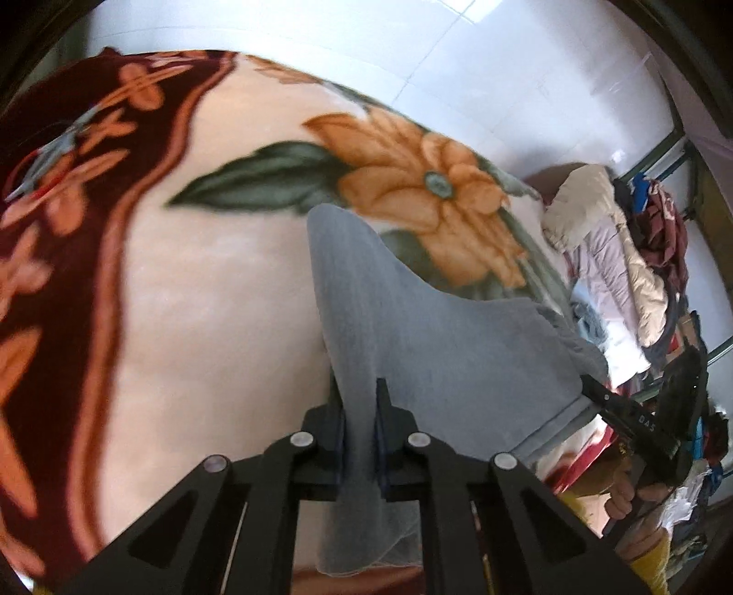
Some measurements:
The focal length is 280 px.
Hey, which is nearer the camera, the point at 287,453 or the point at 409,103?
point at 287,453
The point at 250,170 is less than 0.2 metres from camera, true?
Nope
Is distance camera to the point at 137,391 smaller than 0.21 metres?
Yep
From where this photo was taken, how far away is the point at 188,121, in metres? Leave out the unit.
0.271
Depth to the point at 140,384, please. I need it in metres. Leave out the unit.
0.142
i need the depth for the point at 443,150
I need it in metres. Leave out the unit.
0.519
